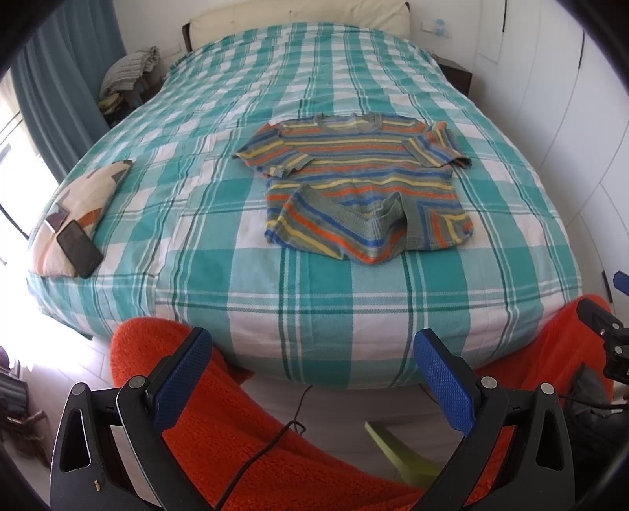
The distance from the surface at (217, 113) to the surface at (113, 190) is 41.5 centimetres.
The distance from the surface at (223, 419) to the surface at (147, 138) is 90.0 centimetres.
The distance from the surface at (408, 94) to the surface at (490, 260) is 61.2 centimetres.
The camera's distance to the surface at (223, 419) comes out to 18.7 centimetres.
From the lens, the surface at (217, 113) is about 65.4 centimetres away.
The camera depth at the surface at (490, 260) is 31.3 centimetres.
